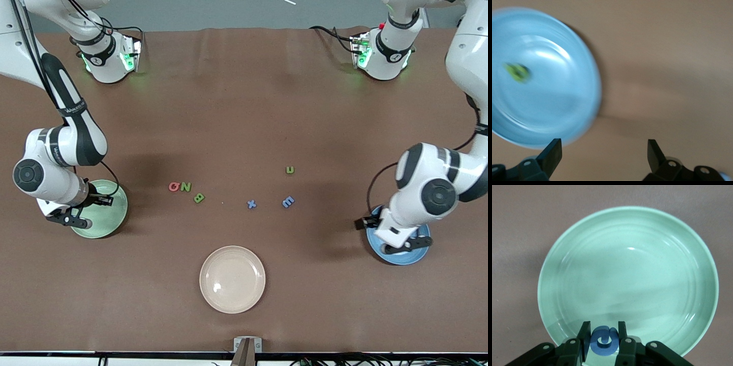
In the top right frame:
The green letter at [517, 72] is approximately 2 centimeters in width.
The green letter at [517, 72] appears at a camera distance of 22 centimeters.
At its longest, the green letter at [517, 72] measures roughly 3 centimeters.
